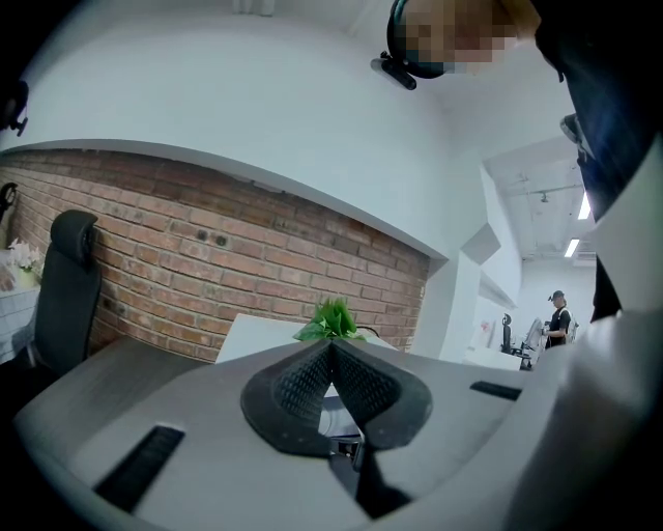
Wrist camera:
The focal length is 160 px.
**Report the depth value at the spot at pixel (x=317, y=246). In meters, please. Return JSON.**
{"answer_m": 0.591}

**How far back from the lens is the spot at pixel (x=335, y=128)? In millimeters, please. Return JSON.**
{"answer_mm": 476}

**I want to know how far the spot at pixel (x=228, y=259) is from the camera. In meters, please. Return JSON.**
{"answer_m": 0.465}

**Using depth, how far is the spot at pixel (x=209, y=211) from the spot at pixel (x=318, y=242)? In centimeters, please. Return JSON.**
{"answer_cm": 40.5}

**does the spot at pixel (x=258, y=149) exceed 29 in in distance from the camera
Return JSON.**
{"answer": false}

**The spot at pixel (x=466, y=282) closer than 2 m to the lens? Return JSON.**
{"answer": true}

